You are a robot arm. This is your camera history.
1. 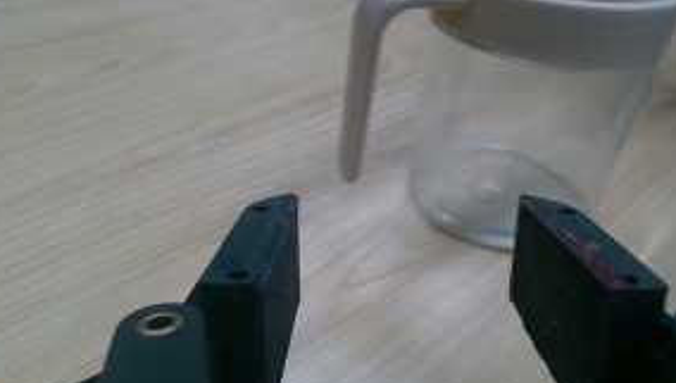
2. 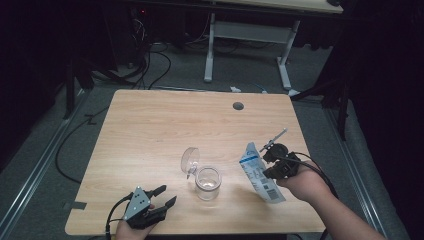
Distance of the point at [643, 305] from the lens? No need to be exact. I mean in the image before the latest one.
7 centimetres
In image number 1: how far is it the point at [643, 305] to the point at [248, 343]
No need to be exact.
6 centimetres
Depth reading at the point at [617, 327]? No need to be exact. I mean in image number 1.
7 centimetres
